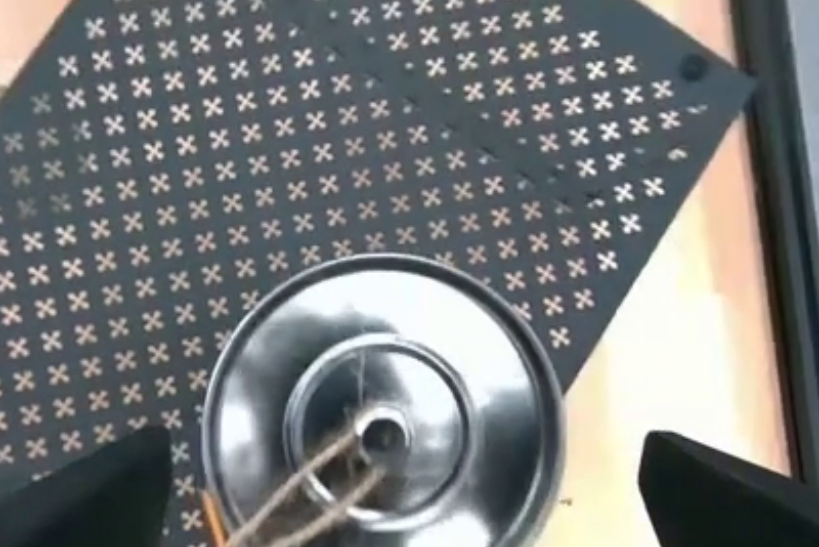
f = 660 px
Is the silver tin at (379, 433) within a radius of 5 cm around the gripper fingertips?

yes

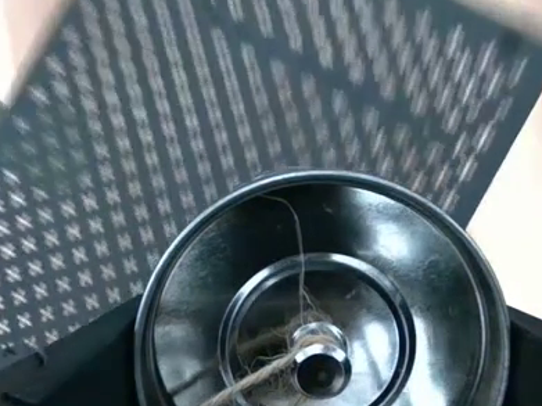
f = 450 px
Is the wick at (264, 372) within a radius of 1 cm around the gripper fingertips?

no

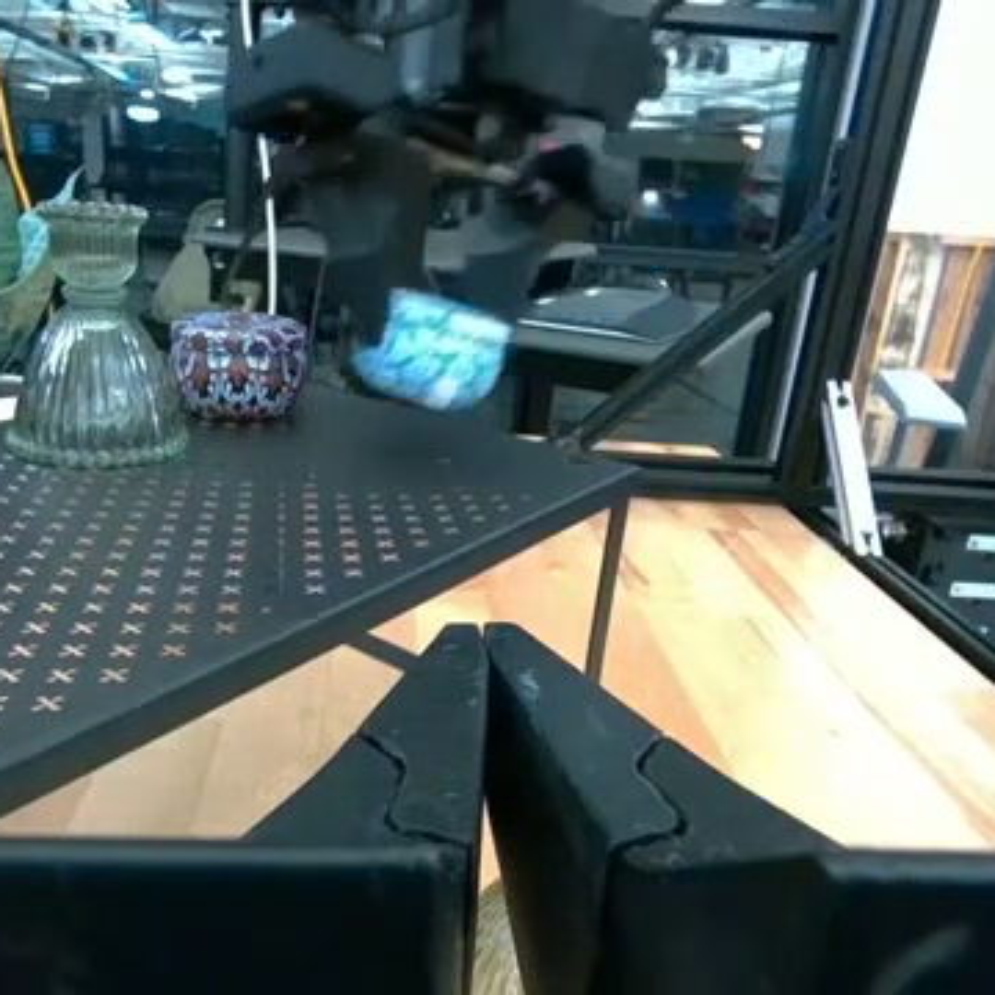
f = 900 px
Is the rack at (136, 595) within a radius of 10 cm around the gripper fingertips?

no

